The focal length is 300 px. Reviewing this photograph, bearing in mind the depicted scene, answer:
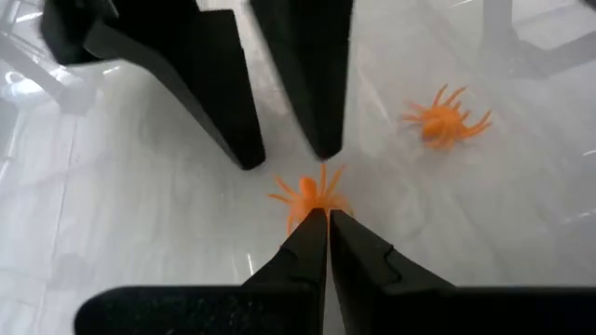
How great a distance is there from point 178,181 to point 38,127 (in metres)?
0.10

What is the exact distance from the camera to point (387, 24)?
0.16 metres

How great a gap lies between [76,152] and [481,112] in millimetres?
190

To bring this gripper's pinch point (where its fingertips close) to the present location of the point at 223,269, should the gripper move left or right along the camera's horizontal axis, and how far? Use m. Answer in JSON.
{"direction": "left", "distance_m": 0.038}

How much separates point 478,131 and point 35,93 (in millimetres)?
241

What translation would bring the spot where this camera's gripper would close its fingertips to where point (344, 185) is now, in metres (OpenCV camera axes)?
(0.007, -0.013, 0.008)

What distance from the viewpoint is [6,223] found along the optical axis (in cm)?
13.4

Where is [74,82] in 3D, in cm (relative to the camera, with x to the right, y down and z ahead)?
(-13.7, -5.3, 18.1)

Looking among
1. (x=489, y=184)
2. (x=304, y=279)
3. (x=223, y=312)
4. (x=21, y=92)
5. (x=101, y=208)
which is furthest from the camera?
(x=21, y=92)

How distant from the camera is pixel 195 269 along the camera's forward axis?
0.360ft

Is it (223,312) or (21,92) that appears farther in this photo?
(21,92)

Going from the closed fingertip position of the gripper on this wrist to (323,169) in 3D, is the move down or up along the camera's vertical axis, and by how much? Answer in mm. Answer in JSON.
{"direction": "up", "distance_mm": 19}

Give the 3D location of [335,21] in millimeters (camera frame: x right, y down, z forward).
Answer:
(10, -42, 84)

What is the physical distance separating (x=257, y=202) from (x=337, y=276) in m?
0.04

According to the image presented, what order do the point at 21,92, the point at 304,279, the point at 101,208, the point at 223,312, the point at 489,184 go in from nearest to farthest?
the point at 223,312, the point at 304,279, the point at 489,184, the point at 101,208, the point at 21,92

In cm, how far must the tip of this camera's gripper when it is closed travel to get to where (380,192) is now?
2.3

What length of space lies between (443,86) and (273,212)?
0.10 meters

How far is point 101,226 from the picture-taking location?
0.12 m

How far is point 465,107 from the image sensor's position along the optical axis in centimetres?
12.8

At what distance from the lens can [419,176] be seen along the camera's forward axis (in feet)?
0.38

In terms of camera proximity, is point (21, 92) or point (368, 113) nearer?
point (368, 113)

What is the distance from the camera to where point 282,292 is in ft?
0.12

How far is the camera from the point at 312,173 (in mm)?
123

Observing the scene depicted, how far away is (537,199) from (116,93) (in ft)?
0.67

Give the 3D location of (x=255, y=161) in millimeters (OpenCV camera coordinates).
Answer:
(-19, -4, 125)

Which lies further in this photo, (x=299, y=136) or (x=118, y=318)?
(x=299, y=136)

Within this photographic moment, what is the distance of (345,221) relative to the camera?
9.5 centimetres
